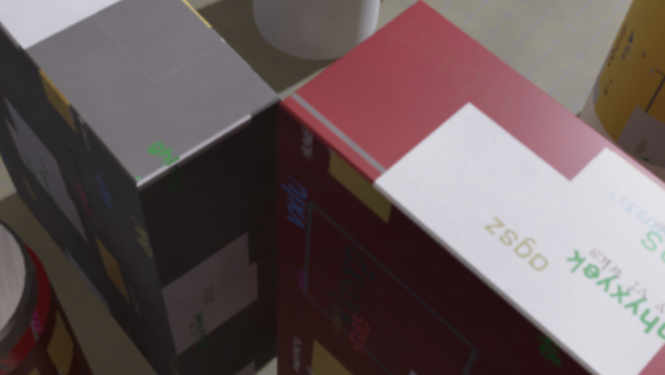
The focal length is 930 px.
Work out how far the surface at 10,21 is from the camera's viewpoint. Reply in plain English.

Roughly 31.0 cm from the viewpoint.

What's the z-distance of the surface at 18,186 from the camera? Reply in plain English.

50.3 cm, roughly.

Compared to the box at pixel 107,110, how much farther from the lens is the surface at 144,368? Reply in plain English.

Something like 18.2 cm.

Which of these two is further from the camera: the surface at 276,26, the surface at 373,82? Reply in plain English.

That's the surface at 276,26.

What is the distance between the camera and the surface at 268,372? Reply in plain English.

47.7 cm.

Please determine how far apart the box at pixel 107,110 and the surface at 144,368 are. Reply in plain English.

That's roughly 21.8 cm.

What's the z-distance of the surface at 653,165 from the camera? Reply in plain English.

About 51.0 cm.

